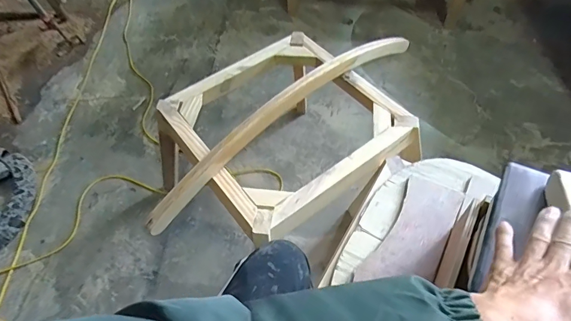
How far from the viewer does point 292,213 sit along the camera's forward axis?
743mm

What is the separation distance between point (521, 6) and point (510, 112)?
0.729 metres

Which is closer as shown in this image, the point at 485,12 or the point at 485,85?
the point at 485,85

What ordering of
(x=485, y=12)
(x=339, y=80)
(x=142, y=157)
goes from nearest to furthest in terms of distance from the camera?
1. (x=339, y=80)
2. (x=142, y=157)
3. (x=485, y=12)

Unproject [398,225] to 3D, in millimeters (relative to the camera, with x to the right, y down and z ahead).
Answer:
(204, 117, 686)

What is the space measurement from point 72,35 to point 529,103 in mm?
2042

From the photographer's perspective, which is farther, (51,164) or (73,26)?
(73,26)

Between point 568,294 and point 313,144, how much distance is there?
1017 mm

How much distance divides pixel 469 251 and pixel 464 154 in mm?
851

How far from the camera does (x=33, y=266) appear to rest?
1074 mm

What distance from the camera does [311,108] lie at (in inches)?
56.39

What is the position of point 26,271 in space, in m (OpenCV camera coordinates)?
(-0.723, 0.310, 1.063)

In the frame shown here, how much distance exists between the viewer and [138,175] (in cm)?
136.9

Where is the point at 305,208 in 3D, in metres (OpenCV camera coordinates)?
(0.040, 0.095, 0.759)

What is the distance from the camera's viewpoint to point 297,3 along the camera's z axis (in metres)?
1.871

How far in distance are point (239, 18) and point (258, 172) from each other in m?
0.943

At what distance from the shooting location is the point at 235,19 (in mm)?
1874

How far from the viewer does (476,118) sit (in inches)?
54.35

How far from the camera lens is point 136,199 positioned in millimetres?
1268

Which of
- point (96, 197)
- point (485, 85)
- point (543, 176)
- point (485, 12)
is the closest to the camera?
point (543, 176)

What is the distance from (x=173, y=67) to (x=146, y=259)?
892mm

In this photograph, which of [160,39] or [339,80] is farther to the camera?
[160,39]

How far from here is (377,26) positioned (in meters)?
1.741
